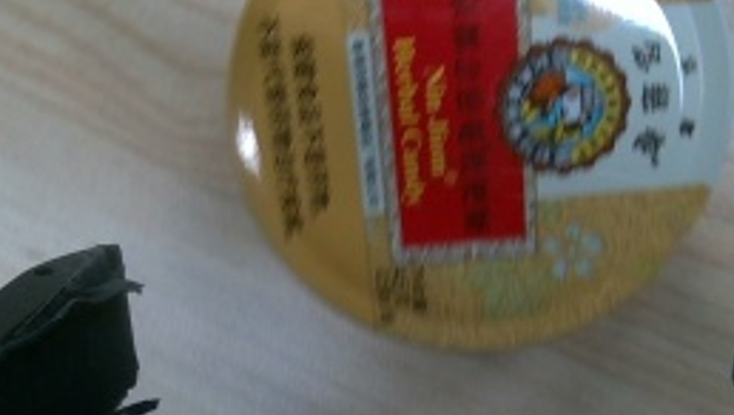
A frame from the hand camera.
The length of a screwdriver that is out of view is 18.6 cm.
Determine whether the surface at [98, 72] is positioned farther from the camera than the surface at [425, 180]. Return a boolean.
true
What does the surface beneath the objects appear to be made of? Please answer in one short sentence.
The surface appears to be made of light-coloured wood or a wood-effect material.
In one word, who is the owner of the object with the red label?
Unknown
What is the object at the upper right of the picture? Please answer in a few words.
A round herbal candy tin
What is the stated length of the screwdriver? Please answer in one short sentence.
The stated length of the screwdriver is 18.6 cm.
